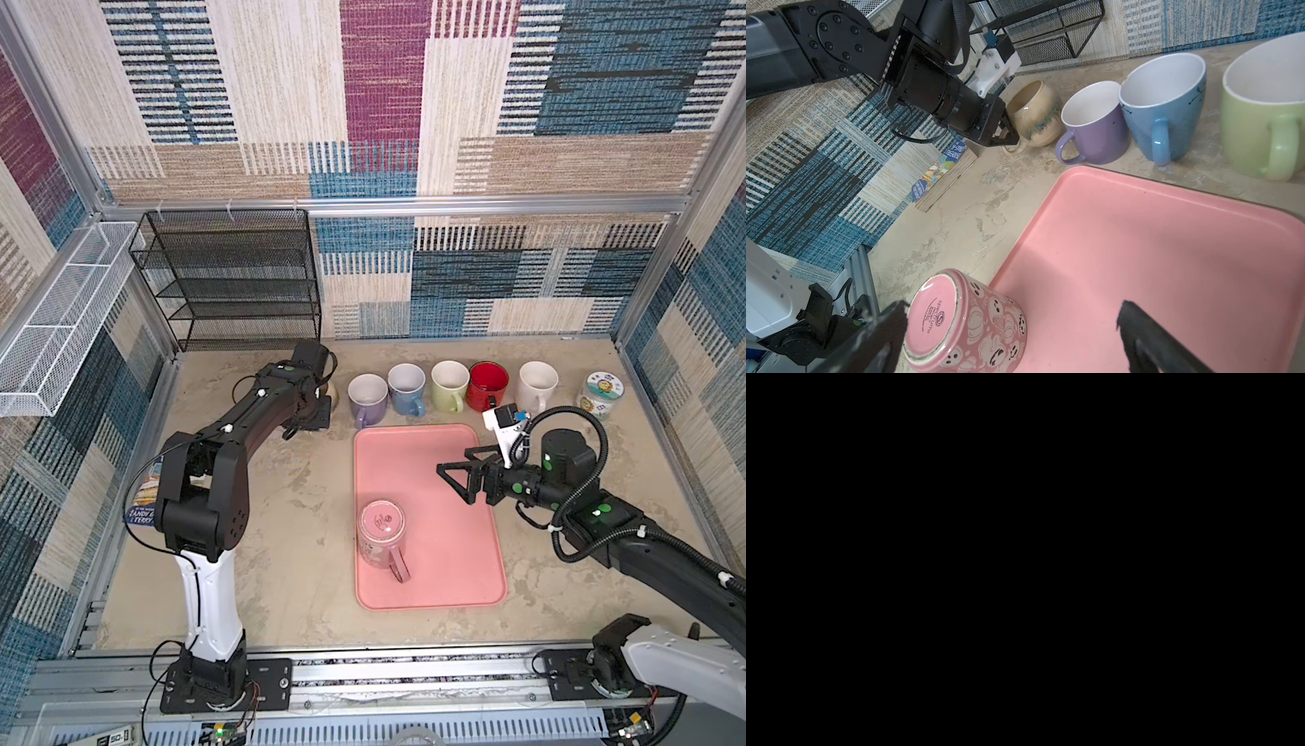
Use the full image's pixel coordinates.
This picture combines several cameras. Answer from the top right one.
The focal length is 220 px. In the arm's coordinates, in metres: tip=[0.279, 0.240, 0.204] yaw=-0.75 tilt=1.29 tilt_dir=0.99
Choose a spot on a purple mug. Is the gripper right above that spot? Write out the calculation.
Purple mug: pixel (1093, 129)
Spot straight below the gripper: (1109, 371)
Offset right in the image ≈ 0.071 m (measured parallel to the ground, though from here the point appears left of the landing spot)
Offset up in the image ≈ 0.232 m
Image right, in the arm's axes = (cos(yaw), sin(yaw)) = (cos(-0.75), sin(-0.75)) = (0.732, -0.682)
Image up, in the arm's axes = (-sin(yaw), cos(yaw)) = (0.682, 0.732)
Move = offset right · image right + offset up · image up = 0.071 · (0.732, -0.682) + 0.232 · (0.682, 0.732) = (0.210, 0.121) m
Goal = tip + move = (0.279, 0.240) + (0.210, 0.121) = (0.489, 0.361) m
Length of the move = √(0.210² + 0.121²) = 0.242 m
Lined up (within 0.02 m)? 0.242 ≥ 0.02, so no
